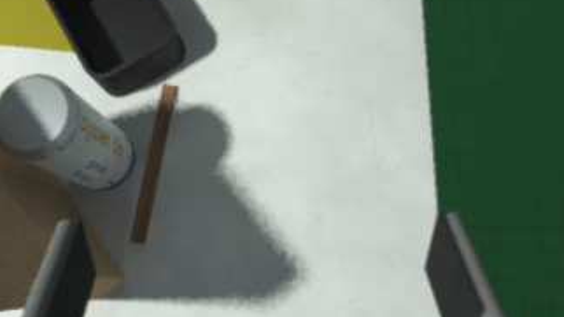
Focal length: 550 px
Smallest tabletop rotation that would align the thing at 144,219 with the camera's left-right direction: 81 degrees
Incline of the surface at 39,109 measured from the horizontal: 0 degrees
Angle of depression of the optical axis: 78 degrees
